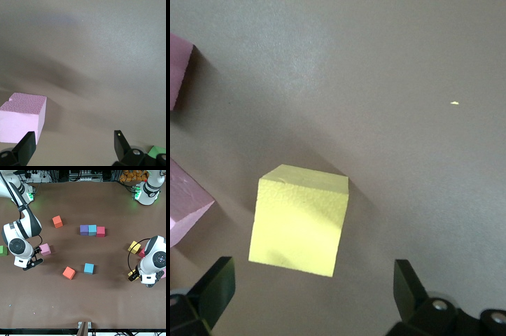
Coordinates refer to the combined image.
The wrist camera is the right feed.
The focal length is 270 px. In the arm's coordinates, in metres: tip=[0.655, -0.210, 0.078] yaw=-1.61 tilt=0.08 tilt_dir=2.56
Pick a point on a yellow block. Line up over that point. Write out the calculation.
Yellow block: pixel (299, 220)
Where the gripper would land: (317, 258)
Error right in the picture ≈ -0.011 m
Error up in the picture ≈ 0.027 m
Picture right, in the arm's axes = (cos(yaw), sin(yaw)) = (cos(-1.61), sin(-1.61)) = (-0.039, -0.999)
Picture up, in the arm's axes = (-sin(yaw), cos(yaw)) = (0.999, -0.039)
Move = error right × picture right + error up × picture up = -0.011 × (-0.039, -0.999) + 0.027 × (0.999, -0.039) = (0.027, 0.010) m
New position = tip + move = (0.655, -0.210) + (0.027, 0.010) = (0.682, -0.200) m
Length of the move = √(0.027² + 0.010²) = 0.029 m
Lined up to begin with (within 0.02 m)? 0.029 ≥ 0.02, so no
